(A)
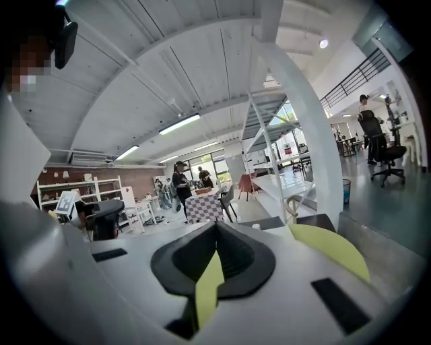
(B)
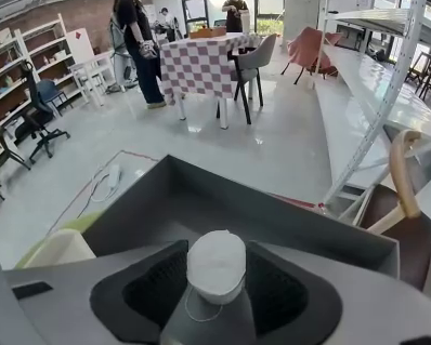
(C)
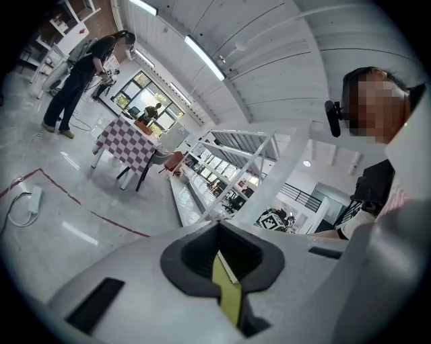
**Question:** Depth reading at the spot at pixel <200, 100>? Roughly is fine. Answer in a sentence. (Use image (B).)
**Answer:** Relative to the camera, the spot at pixel <200, 100> sits at a depth of 2.0 meters.

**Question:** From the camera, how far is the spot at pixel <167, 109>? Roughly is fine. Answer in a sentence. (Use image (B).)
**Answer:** The camera is separated from the spot at pixel <167, 109> by 1.9 meters.

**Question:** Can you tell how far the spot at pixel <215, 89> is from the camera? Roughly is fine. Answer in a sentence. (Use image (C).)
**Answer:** The spot at pixel <215, 89> lies at roughly 2.6 meters from the camera.

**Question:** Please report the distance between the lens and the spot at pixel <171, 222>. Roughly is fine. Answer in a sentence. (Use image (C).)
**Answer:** The distance from the camera to the spot at pixel <171, 222> comes out to 1.4 meters.

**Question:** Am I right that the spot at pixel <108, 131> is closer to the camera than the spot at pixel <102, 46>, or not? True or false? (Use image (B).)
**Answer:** true

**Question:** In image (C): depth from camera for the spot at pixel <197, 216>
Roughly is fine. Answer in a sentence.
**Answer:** The distance from the camera to the spot at pixel <197, 216> comes out to 1.8 meters.

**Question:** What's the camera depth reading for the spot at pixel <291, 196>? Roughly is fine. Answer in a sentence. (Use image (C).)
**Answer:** From the lens, the spot at pixel <291, 196> is about 6.0 meters away.

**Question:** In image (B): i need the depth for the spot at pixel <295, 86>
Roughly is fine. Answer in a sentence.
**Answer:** The spot at pixel <295, 86> appears at a camera distance of 2.2 meters.

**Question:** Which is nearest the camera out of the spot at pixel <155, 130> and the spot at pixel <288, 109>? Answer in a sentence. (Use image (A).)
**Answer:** Checking the spot at pixel <155, 130> against the spot at pixel <288, 109>, the one with less depth is the spot at pixel <155, 130>.

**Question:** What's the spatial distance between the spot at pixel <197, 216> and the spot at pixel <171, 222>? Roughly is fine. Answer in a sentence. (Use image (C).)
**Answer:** Between the spot at pixel <197, 216> and the spot at pixel <171, 222>, the distance is 0.5 meters.

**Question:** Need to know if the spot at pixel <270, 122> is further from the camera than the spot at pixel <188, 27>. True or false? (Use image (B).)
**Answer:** false

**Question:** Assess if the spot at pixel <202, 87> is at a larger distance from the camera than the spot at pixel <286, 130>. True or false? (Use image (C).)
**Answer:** true

